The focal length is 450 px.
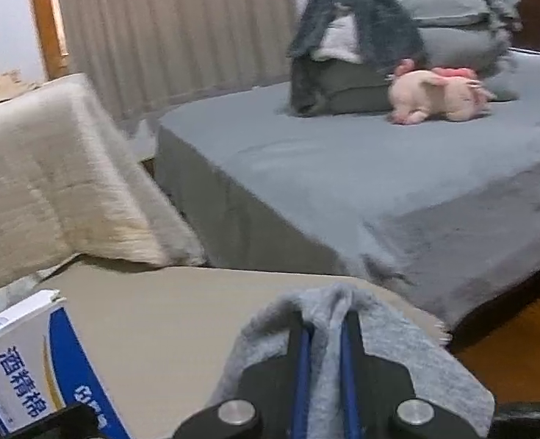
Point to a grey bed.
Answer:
(396, 184)

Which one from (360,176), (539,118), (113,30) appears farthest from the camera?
(113,30)

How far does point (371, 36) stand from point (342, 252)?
924 mm

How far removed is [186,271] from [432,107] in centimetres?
91.3

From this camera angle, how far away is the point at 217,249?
151.6 centimetres

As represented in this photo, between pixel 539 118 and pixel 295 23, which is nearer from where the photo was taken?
pixel 539 118

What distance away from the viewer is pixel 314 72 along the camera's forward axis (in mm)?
1555

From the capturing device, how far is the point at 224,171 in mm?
1271

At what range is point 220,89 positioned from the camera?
8.794 feet

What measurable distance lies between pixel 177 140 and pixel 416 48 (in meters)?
0.981

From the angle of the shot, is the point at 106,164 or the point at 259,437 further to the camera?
the point at 106,164

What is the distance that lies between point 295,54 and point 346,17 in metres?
0.221

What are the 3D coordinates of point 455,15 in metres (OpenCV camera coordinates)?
(0.583, -0.666, 1.261)

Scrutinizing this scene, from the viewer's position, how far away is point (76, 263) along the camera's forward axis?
0.738 meters

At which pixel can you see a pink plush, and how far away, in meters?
[440, 92], 1.184 meters

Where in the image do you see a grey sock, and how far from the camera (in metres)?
[426, 362], 0.115 metres

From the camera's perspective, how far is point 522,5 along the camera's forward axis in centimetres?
210.7

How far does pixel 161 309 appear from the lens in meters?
0.565

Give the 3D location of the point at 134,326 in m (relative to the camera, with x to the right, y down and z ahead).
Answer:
(-0.174, 0.134, 0.545)

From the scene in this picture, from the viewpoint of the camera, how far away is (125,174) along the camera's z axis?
0.686 meters
